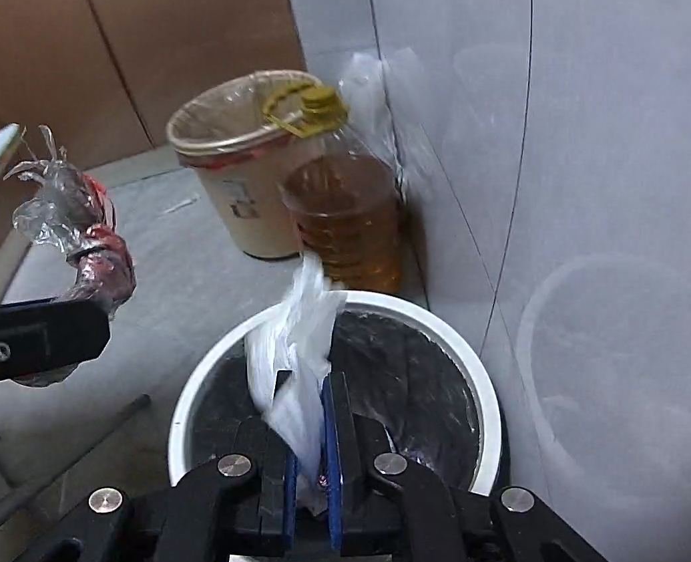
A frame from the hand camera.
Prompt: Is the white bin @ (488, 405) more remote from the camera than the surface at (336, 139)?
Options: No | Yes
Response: No

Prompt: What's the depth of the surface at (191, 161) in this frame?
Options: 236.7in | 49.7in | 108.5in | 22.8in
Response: 22.8in

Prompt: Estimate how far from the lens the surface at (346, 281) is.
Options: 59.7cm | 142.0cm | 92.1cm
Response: 59.7cm

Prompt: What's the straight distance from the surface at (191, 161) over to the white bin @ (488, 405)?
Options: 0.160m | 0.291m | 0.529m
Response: 0.529m

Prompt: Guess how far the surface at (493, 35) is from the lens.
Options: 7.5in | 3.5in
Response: 7.5in

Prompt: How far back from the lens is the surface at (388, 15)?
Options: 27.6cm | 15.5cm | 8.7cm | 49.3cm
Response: 49.3cm

